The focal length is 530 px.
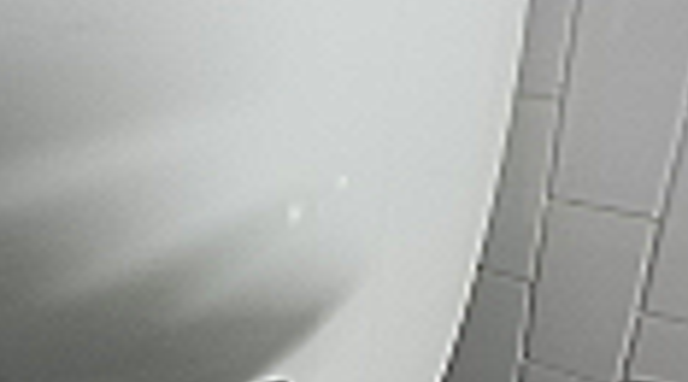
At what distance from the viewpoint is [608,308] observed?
1.356 feet

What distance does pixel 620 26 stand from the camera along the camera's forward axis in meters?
0.359

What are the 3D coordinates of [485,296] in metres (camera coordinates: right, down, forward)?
(0.126, 0.094, 0.465)

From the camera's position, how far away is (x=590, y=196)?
1.306ft

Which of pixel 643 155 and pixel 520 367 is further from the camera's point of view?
pixel 520 367

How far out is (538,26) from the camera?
387 mm

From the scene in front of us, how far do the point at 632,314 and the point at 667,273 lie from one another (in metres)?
0.044

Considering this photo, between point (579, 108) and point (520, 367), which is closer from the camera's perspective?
point (579, 108)

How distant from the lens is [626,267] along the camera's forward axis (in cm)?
39.8

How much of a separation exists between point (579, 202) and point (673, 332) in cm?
12.0

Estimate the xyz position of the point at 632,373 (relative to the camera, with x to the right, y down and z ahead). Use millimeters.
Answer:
(232, 147, 417)

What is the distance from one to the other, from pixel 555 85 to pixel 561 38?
34 mm

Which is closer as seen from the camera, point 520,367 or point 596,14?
point 596,14

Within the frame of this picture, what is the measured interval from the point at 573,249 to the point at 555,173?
64 millimetres

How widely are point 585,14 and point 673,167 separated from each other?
0.124 metres

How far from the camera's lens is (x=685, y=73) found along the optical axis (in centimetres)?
34.6

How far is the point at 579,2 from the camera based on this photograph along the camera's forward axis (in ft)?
1.209

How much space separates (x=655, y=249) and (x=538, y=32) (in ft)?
0.601

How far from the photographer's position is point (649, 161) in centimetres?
37.1

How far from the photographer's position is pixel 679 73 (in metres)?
0.348

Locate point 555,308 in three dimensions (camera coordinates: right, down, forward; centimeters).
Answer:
(17.7, 9.8, 43.5)
